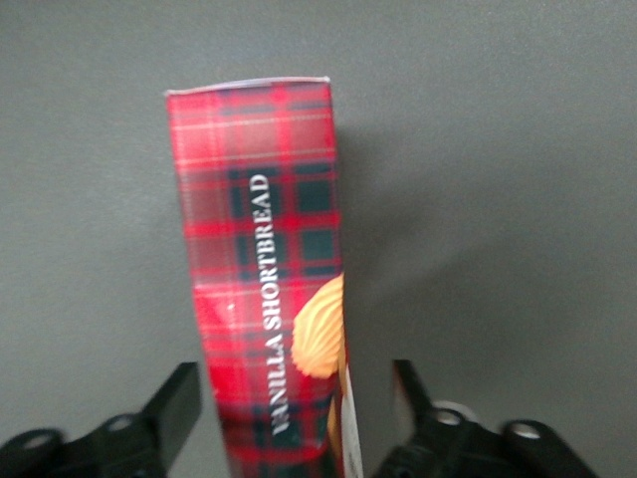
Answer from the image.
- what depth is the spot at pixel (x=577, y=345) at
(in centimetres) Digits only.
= 21.6
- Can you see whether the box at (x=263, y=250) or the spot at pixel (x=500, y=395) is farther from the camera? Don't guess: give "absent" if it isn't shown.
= spot at pixel (x=500, y=395)
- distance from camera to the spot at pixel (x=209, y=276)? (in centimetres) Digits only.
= 10.3
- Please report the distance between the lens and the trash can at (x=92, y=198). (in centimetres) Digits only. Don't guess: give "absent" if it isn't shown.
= absent
